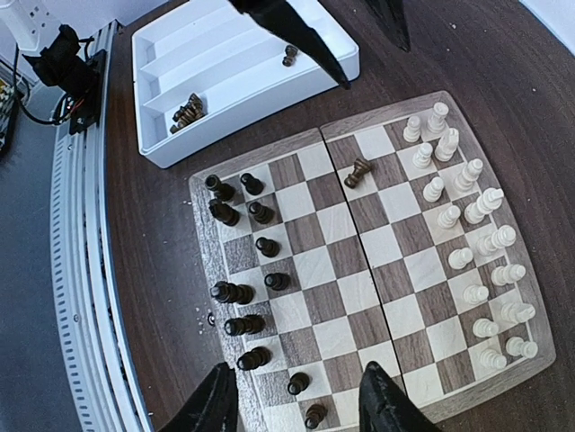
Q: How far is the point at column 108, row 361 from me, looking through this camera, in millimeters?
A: around 291 mm
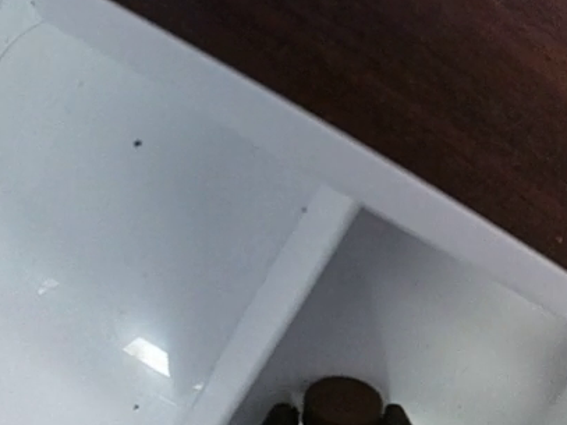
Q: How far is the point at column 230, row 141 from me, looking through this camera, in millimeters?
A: around 87 mm
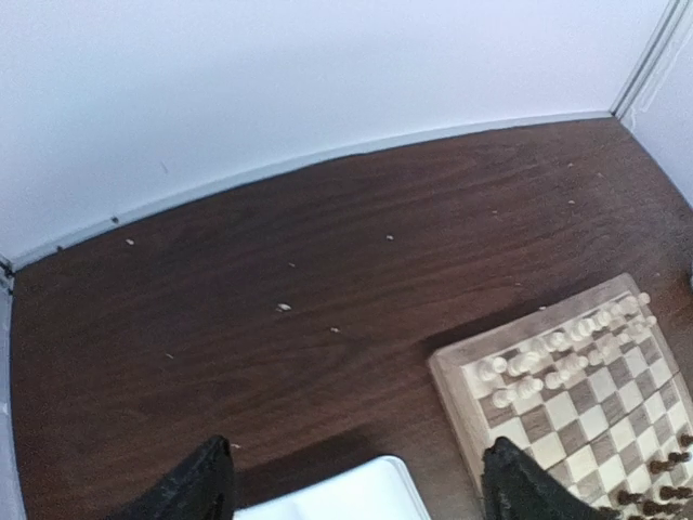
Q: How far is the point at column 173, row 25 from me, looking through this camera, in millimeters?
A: around 259 mm
